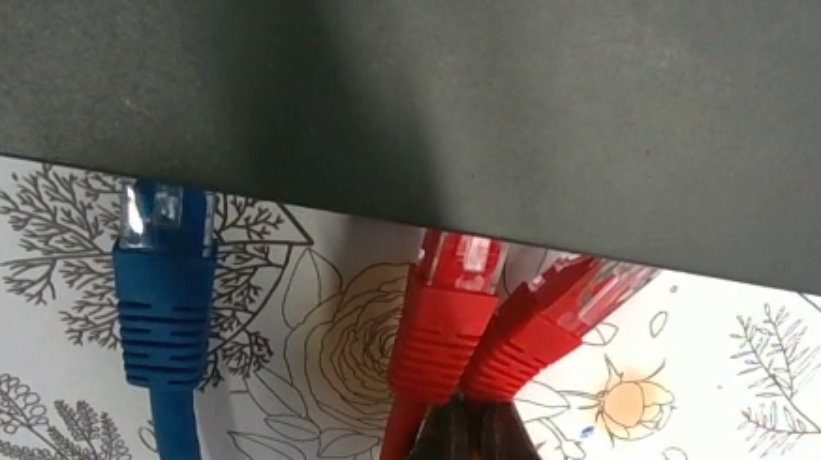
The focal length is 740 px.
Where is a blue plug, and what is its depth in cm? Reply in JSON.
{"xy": [162, 280], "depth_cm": 11.0}
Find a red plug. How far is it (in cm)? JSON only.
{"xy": [442, 318], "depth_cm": 12.0}
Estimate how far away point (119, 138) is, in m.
0.086
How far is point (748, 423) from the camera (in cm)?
17.8
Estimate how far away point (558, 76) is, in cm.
9.6
